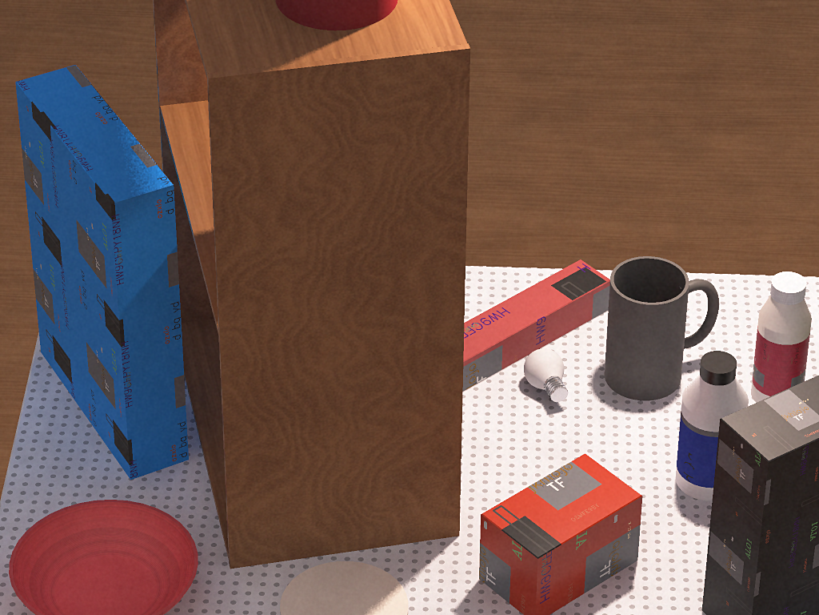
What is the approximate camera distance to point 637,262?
257.0 cm

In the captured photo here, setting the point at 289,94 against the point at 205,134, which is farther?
the point at 205,134

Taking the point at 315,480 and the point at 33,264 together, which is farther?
the point at 33,264

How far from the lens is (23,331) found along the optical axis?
143.45 inches

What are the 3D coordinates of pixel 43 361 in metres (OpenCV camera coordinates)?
(-0.328, 0.048, 2.623)

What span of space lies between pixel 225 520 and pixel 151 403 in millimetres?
116

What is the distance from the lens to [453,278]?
227.4cm

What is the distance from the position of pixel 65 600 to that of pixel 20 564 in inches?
1.84

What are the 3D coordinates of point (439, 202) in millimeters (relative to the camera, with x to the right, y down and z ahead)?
(23, -80, 2226)

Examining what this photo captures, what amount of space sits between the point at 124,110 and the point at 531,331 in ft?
4.985

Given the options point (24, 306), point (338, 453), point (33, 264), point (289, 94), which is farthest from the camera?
point (24, 306)

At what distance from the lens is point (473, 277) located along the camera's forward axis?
2.722m

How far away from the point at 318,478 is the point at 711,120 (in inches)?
69.11

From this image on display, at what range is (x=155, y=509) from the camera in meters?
2.420

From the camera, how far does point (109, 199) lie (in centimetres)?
231.9

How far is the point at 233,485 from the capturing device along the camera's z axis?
2.358m

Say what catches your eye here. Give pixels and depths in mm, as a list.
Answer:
- mug [651,326]: 2532 mm
- bottle [781,337]: 2524 mm

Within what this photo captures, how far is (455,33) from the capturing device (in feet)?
7.088
